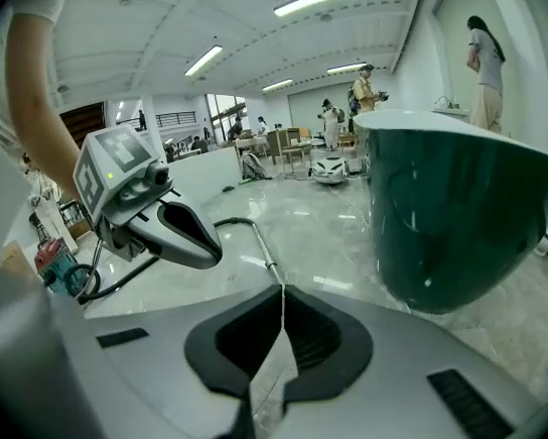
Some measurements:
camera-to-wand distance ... 742 millimetres.
